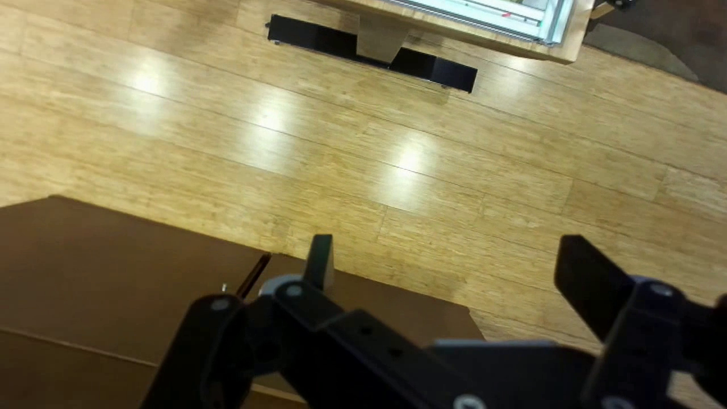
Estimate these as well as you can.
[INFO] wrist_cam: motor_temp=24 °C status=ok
Which is closer: the spot at [313, 98], the spot at [201, 375]?
spot at [201, 375]
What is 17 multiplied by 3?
17 multiplied by 3 is 51.
i need the depth for the spot at [41, 129]
Give it in meters. Digits only.
1.41
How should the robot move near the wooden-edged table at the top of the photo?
It should move slowly and keep clear of the table's corner to avoid bumping it.
What's the depth of the point at [125, 256] in this frame in meters? Digits only.
1.11
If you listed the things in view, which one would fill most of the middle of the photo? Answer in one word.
Floor
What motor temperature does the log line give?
The log line gives a motor temperature of 24 °C.
Along the viewing direction, how far away is the wooden floor at [409, 210] in meters? Digits only.
1.50
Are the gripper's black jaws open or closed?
The gripper's jaws are open, with a wide gap between them.
